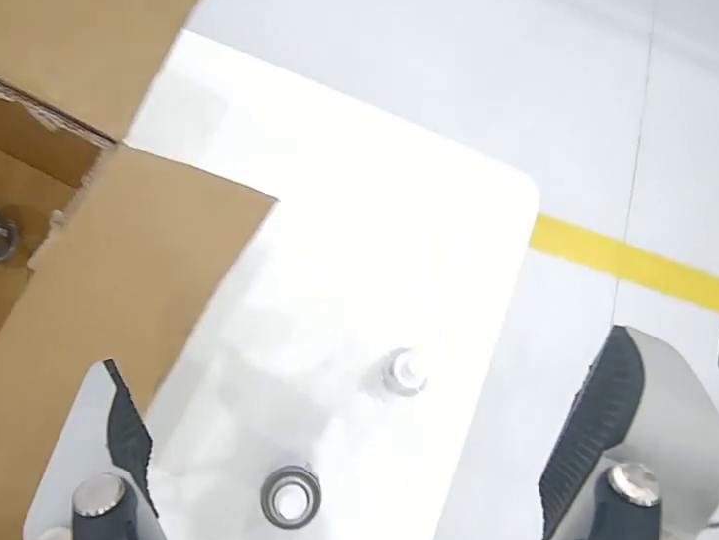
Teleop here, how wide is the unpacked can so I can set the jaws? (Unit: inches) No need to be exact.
2 inches
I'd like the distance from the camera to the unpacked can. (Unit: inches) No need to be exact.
17 inches
